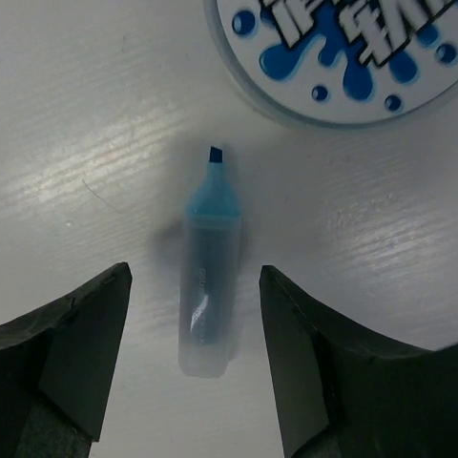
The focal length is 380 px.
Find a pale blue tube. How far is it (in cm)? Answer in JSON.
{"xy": [213, 214], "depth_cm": 15.0}
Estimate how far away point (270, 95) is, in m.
0.080
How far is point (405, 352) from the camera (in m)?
0.067
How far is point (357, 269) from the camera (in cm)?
16.2
